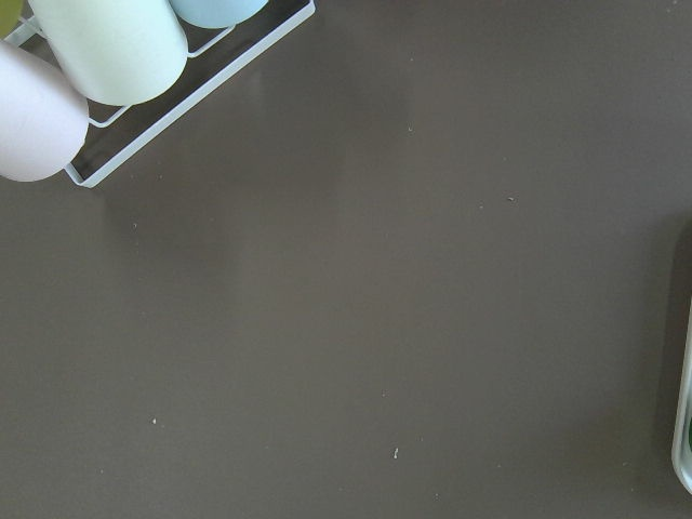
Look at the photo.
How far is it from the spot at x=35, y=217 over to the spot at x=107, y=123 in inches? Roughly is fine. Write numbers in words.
Four inches.
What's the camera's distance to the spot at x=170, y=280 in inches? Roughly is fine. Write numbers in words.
Fifteen inches.
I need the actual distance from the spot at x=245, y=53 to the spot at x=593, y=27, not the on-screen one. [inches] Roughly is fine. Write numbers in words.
Ten inches.
